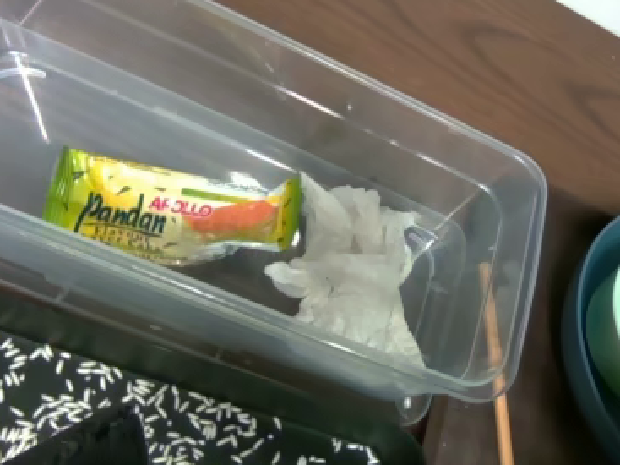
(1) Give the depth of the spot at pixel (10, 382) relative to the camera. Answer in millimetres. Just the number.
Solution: 282
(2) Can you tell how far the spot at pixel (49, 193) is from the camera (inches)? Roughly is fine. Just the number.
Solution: 12
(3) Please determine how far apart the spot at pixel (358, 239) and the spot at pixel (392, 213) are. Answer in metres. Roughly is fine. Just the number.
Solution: 0.04
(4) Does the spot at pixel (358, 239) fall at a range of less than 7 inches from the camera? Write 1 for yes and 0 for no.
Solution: 0
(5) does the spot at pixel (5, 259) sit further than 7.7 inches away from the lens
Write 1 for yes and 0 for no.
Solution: 1
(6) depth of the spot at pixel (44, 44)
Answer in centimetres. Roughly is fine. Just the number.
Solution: 35
